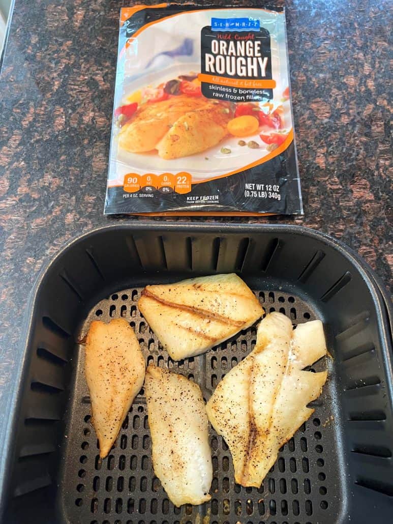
Depth to the surface at (270, 29), please. Round it.
Answer: 58 cm
What depth would a depth sensor at the camera report for the cooked fish fillet near (268, 396)? Round it.
Answer: 47 cm
Could you tell me how far apart the surface at (270, 29) and the cooked fish fillet near (268, 396) really are? Round it.
Answer: 39 cm
What's the distance to the surface at (286, 167) from the camera position? Round it.
Answer: 53 cm
